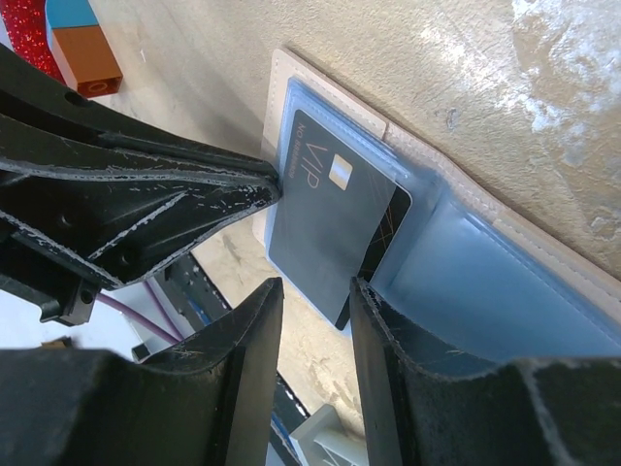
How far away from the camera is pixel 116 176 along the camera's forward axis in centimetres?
13.1

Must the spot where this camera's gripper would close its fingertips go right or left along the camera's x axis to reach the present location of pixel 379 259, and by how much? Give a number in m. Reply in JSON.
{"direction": "right", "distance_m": 0.024}

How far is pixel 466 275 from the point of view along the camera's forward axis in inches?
4.66

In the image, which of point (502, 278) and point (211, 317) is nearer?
point (502, 278)

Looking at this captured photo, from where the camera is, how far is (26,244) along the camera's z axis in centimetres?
13.8

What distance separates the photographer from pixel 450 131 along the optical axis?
0.107 m

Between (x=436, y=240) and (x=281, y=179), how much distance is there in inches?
2.91

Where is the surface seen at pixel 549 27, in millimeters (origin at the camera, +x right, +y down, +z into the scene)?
(50, -45, 81)

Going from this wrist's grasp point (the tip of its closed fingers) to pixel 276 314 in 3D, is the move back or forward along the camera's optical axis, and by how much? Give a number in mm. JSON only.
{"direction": "back", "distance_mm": 22}

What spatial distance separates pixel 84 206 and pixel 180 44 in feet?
0.344

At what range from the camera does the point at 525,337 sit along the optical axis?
0.113 meters

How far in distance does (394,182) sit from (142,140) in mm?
94

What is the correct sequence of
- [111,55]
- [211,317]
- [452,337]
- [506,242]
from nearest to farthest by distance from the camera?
[506,242]
[452,337]
[111,55]
[211,317]

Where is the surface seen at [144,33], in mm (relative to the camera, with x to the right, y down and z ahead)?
(-104, -123, 226)

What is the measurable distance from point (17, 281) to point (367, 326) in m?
0.131

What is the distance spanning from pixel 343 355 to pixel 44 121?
0.167 metres

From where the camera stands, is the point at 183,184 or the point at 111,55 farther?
the point at 111,55

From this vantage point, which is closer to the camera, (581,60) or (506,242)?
(581,60)

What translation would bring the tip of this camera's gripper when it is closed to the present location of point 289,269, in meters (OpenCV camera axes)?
(-0.013, -0.003, 0.040)

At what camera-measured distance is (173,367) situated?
6.7cm

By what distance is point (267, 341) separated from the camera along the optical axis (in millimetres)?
106

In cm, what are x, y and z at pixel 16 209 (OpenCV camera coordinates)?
(-10.3, -1.0, 12.8)

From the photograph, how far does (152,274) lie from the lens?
169 mm

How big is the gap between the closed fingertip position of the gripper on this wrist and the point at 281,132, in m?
0.065

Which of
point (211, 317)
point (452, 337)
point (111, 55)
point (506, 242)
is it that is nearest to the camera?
point (506, 242)

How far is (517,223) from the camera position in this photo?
0.340 ft
